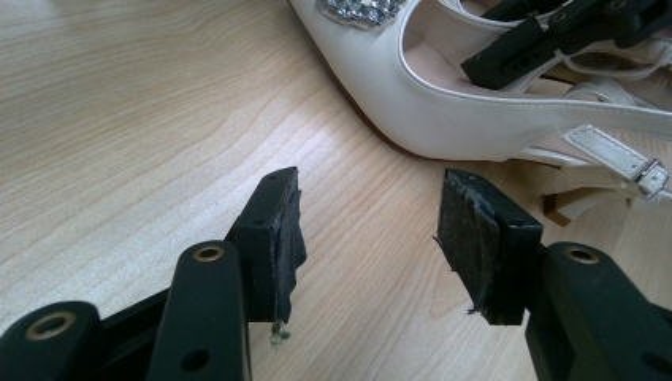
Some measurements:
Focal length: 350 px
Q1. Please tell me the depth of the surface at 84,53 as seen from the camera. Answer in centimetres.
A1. Around 14.7 centimeters

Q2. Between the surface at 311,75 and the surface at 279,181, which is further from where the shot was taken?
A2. The surface at 311,75

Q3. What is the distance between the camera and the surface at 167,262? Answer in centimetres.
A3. Around 12.7 centimeters

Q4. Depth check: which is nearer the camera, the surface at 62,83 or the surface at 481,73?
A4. The surface at 62,83

